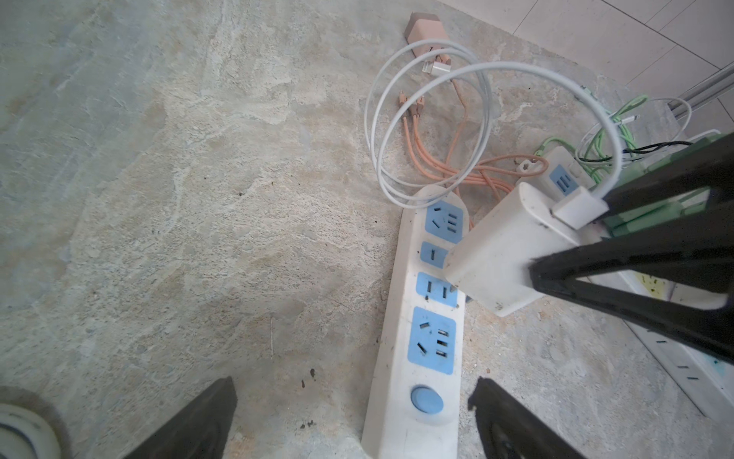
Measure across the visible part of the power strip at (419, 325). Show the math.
True span ≈ 5.6 cm
Edge pixels: (383, 324), (463, 328)
Apparent span = √((463 − 383)² + (328 − 324)²) = 80 px
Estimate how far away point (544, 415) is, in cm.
21.2
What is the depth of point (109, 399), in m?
0.14
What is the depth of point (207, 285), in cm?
16.9
